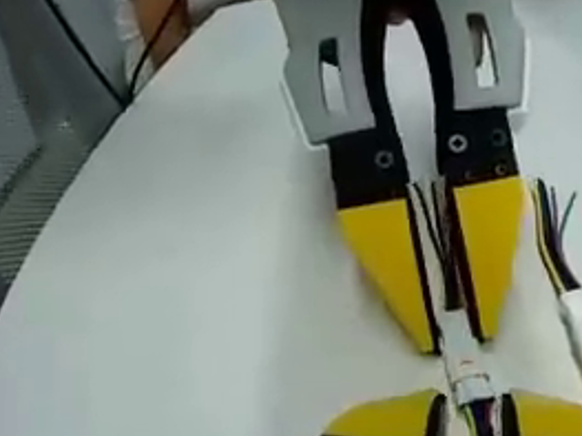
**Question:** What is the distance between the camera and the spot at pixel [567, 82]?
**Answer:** 0.241 metres

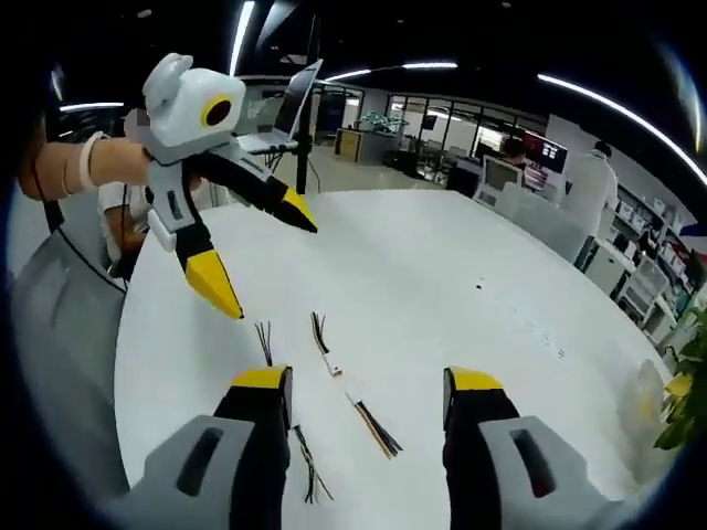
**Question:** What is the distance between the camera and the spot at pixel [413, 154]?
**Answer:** 4.656 metres

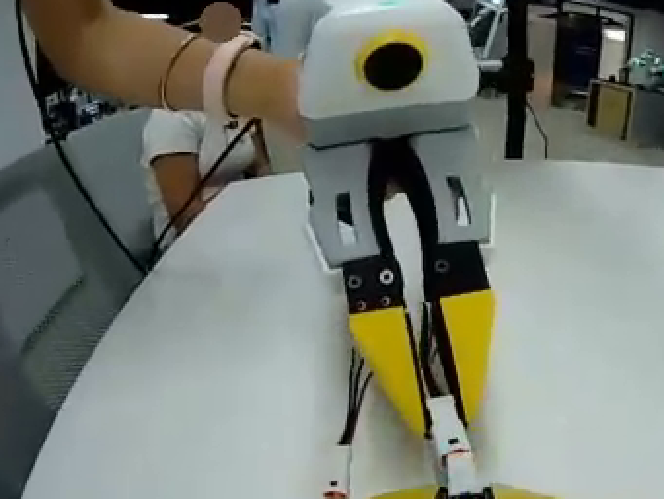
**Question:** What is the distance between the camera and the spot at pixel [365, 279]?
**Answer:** 0.152 metres

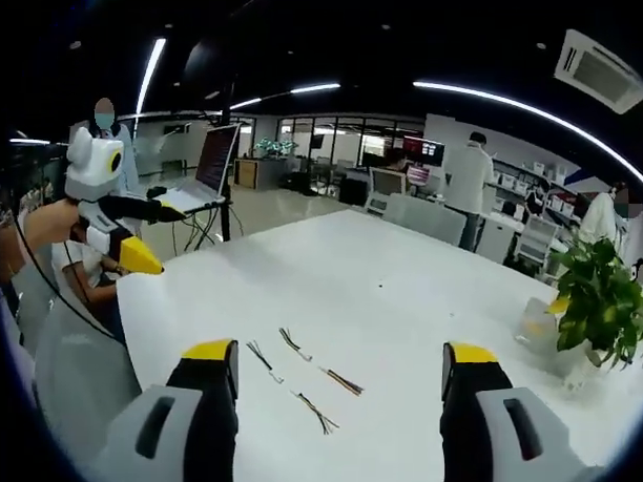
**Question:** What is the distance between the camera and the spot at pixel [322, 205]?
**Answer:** 4.401 metres

